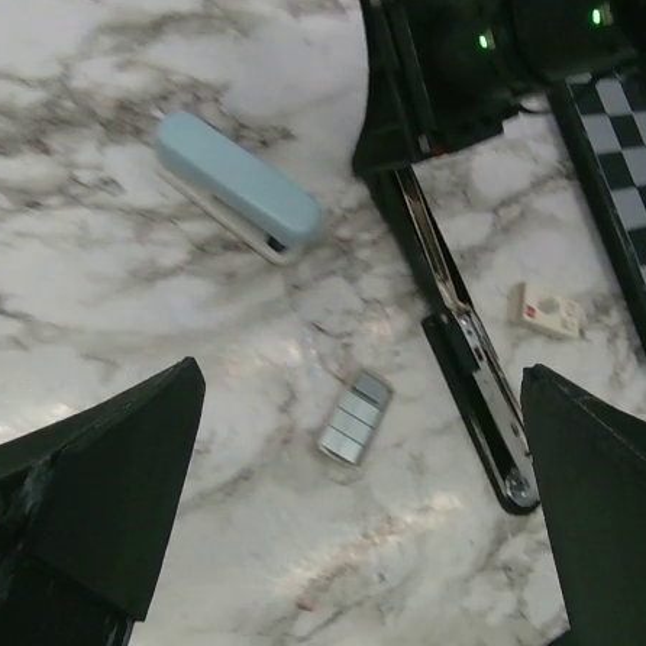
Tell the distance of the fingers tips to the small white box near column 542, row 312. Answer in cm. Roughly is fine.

roughly 31cm

